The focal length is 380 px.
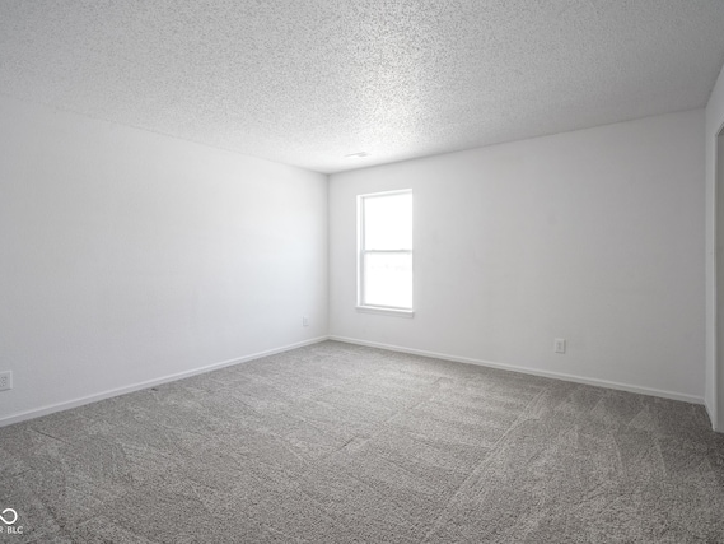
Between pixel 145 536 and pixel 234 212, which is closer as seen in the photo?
pixel 145 536

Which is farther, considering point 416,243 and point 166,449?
point 416,243

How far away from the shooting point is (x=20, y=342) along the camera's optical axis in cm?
297

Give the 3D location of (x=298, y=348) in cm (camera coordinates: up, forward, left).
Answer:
(-101, 511, 84)

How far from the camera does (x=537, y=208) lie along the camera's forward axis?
3.86m

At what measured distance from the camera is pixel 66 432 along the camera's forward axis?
274 centimetres

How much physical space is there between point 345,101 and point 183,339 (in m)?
2.84

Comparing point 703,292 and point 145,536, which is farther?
point 703,292

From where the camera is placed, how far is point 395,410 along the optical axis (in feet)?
10.1

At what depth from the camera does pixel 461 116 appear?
10.9 feet

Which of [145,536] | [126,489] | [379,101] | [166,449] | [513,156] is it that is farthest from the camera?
[513,156]

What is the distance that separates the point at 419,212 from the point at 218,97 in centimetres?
260

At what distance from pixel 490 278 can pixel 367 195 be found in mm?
2078

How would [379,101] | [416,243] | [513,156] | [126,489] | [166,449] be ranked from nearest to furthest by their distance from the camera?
[126,489]
[166,449]
[379,101]
[513,156]
[416,243]

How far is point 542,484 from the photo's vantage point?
204 centimetres

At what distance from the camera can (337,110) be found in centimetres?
319

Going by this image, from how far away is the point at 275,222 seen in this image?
4.92 metres

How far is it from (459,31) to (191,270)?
10.9ft

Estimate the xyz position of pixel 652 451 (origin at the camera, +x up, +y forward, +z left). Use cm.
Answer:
(-112, 234, -181)

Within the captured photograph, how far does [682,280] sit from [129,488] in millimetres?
4231

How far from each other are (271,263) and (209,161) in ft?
4.55

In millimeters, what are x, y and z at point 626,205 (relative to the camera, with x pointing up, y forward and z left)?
(597, 3383, -2385)

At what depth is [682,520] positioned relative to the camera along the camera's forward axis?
1733 millimetres
